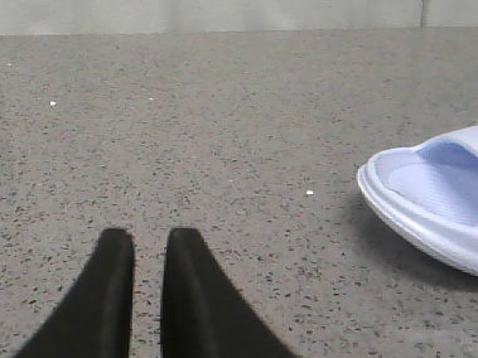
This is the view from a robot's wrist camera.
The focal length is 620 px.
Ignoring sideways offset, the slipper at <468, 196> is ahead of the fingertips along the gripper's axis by 0.143 meters.
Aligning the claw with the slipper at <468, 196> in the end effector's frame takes 0.142 meters to the right and 0.066 meters down.
